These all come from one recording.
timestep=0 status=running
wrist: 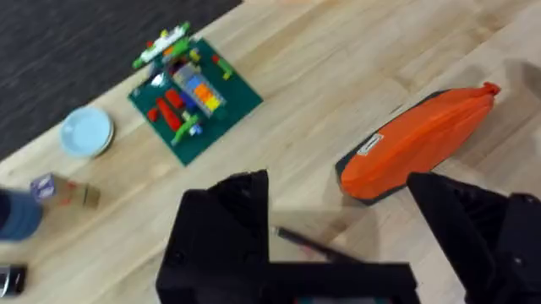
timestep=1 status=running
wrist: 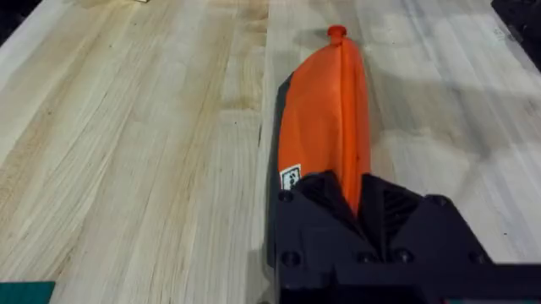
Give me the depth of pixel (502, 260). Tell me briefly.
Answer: Maybe 0.9 ft.
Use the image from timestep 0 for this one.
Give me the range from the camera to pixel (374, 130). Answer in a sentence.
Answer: The camera is 1.5 ft from pixel (374, 130).
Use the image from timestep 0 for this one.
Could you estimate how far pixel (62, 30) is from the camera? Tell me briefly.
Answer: Around 5.3 ft.
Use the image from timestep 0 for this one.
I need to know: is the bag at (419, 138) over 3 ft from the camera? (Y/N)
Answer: N.
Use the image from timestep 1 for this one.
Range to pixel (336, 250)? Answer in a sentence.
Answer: The camera is 0.4 ft from pixel (336, 250).
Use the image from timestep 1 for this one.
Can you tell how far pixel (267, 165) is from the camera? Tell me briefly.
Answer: 1.0 ft.
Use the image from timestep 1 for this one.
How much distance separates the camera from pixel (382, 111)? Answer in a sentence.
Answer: It's about 1.2 ft away.
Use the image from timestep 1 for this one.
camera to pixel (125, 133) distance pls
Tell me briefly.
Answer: Depth: 1.0 ft.
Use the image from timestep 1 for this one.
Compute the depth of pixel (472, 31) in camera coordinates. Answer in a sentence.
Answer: That's 1.5 ft.
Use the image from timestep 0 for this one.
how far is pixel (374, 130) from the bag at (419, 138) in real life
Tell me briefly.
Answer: Roughly 0.4 ft.
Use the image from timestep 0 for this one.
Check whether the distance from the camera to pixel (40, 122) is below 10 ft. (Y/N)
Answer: Y.
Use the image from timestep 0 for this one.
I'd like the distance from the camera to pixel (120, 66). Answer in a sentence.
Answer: It's roughly 5.1 ft from the lens.
